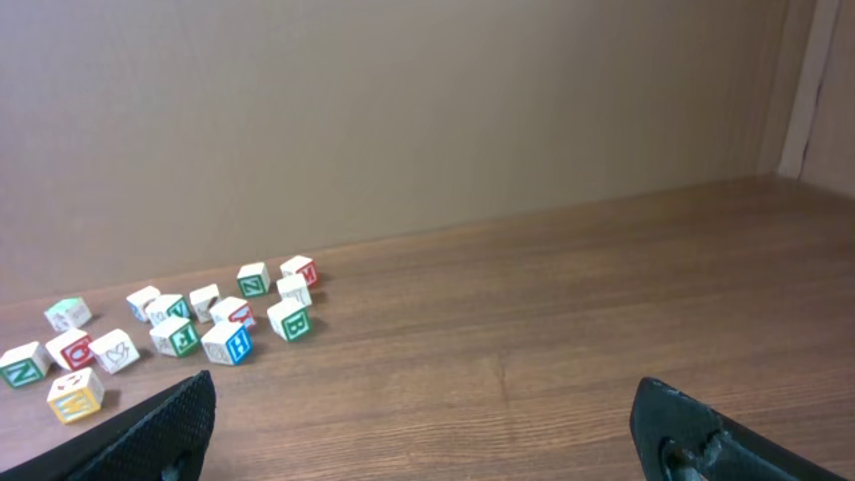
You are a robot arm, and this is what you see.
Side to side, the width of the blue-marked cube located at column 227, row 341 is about 1.8 inches.
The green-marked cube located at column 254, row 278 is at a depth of 20.9 inches.
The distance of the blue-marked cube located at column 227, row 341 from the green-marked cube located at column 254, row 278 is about 5.1 inches.
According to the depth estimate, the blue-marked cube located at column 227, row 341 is 16.3 inches from the camera.
